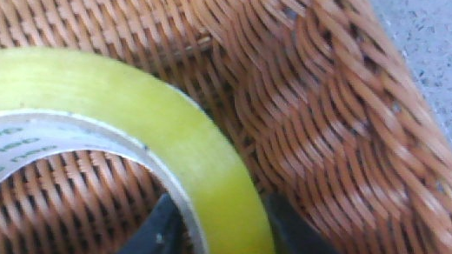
Which way should the wrist camera pan, right or left, to bring the brown wicker basket near (x=334, y=126) to the middle of the image? Right
Trimming one side off the image so that the brown wicker basket near (x=334, y=126) stays in, which side goes, the right or left? Left
